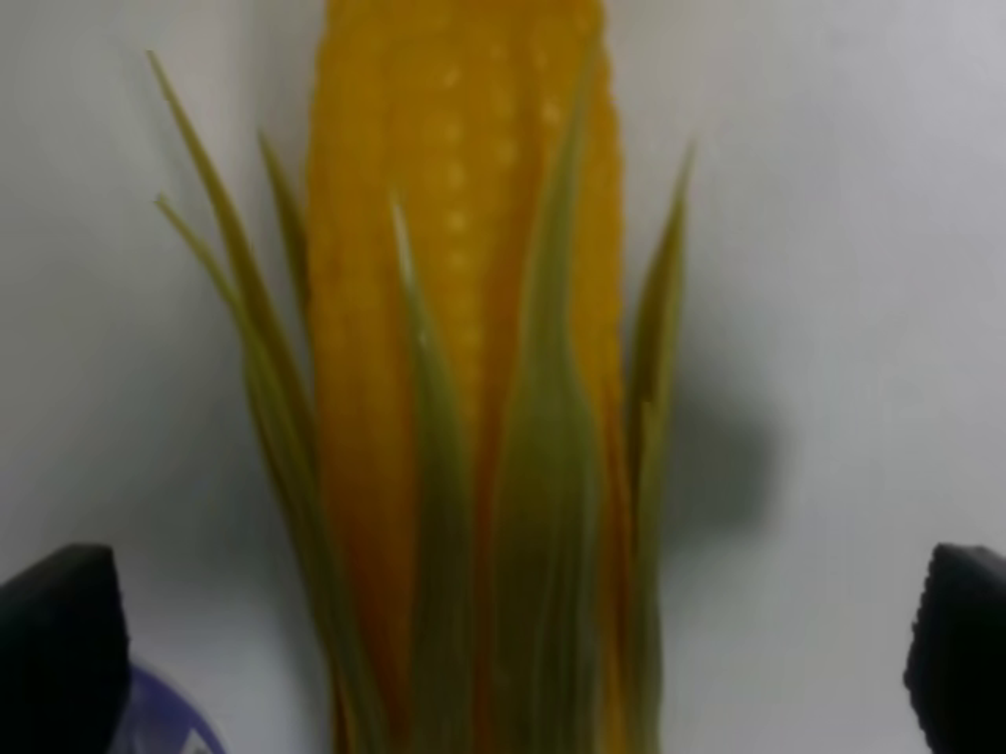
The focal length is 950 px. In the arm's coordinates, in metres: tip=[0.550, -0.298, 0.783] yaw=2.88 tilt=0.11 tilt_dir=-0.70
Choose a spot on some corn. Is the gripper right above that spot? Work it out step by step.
Corn: pixel (445, 95)
Spot straight below the gripper: (525, 616)
Offset right in the picture ≈ -0.009 m
Offset up in the picture ≈ 0.064 m
Picture right, in the arm's axes = (cos(yaw), sin(yaw)) = (cos(2.88), sin(2.88)) = (-0.966, 0.259)
Picture up, in the arm's axes = (-sin(yaw), cos(yaw)) = (-0.259, -0.966)
Move = offset right × picture right + offset up × picture up = -0.009 × (-0.966, 0.259) + 0.064 × (-0.259, -0.966) = (-0.008, -0.064) m
Target = tip + move = (0.550, -0.298) + (-0.008, -0.064) = (0.542, -0.362) m
Length of the move = √((-0.008)² + (-0.064)²) = 0.064 m
Lined up (within 0.02 m)? 0.064 ≥ 0.02, so no
